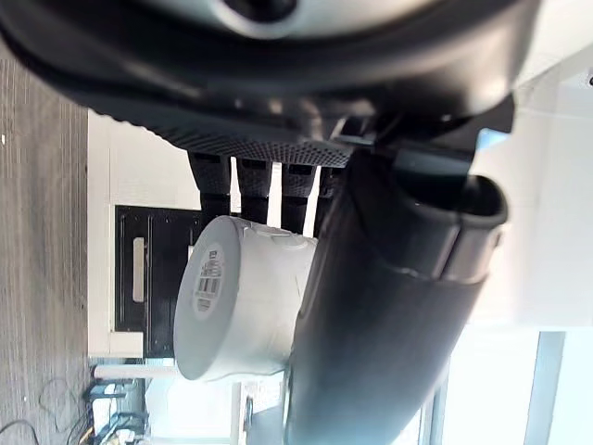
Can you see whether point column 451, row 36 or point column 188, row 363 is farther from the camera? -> Point column 188, row 363.
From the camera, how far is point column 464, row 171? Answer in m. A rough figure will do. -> 0.06 meters.
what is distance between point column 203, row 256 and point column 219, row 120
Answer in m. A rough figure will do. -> 0.08 meters.
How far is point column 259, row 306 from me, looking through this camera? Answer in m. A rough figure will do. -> 0.10 meters.
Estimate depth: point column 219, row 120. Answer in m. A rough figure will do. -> 0.06 meters.
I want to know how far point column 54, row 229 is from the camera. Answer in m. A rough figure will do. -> 1.02 meters.
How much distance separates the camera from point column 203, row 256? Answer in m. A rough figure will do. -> 0.12 meters.
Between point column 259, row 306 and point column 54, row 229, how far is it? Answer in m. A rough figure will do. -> 1.29 meters.
